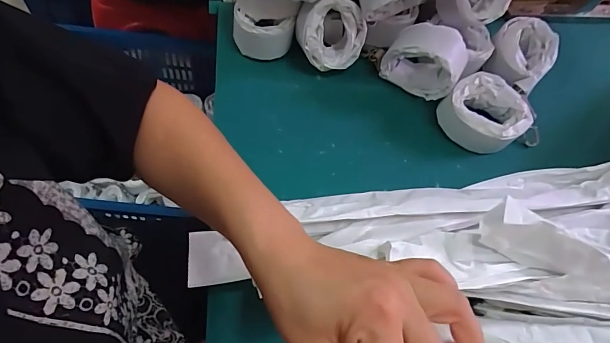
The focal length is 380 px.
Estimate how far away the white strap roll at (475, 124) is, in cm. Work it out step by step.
Opposite edges: (458, 81), (516, 140)
Physical size ≈ 10.6 cm
Apparent size = √((516 - 458)² + (140 - 81)²) = 83 px
Distance from the camera = focal length · physical size / apparent size = 380 · 10.6 / 83 = 48.5 cm
